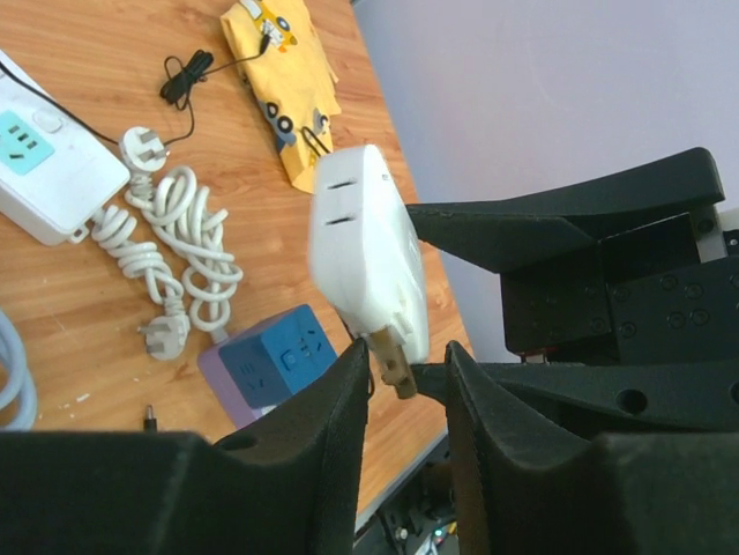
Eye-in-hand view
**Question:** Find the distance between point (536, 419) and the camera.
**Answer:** That's 0.084 m.

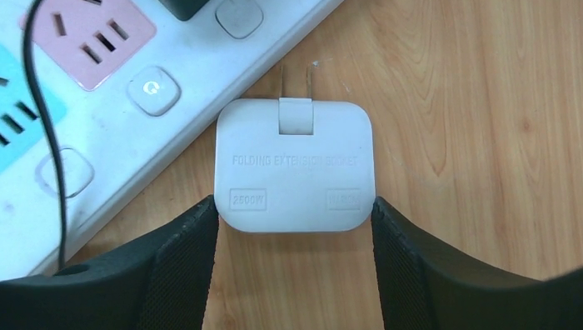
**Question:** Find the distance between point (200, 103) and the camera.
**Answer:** That's 0.133 m.

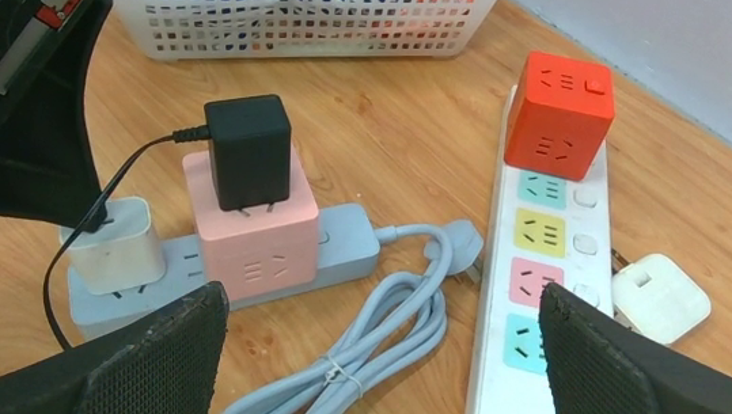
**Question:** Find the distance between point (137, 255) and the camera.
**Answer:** That's 0.304 m.

